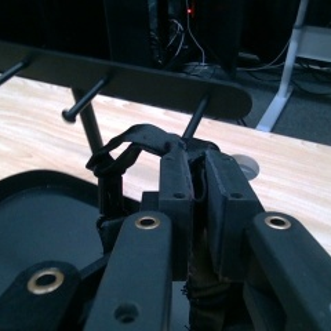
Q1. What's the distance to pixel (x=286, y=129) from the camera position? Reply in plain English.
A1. The camera sees pixel (x=286, y=129) at a depth of 1.435 m.

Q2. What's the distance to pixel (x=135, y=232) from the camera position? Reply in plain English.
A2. The camera sees pixel (x=135, y=232) at a depth of 0.070 m.

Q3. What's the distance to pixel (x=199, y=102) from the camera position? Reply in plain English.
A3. The camera sees pixel (x=199, y=102) at a depth of 0.169 m.

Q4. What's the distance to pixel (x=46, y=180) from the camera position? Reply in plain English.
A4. The camera sees pixel (x=46, y=180) at a depth of 0.368 m.

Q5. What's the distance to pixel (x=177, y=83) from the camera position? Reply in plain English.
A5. The camera sees pixel (x=177, y=83) at a depth of 0.172 m.

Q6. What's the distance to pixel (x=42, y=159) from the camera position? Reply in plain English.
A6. The camera sees pixel (x=42, y=159) at a depth of 0.422 m.

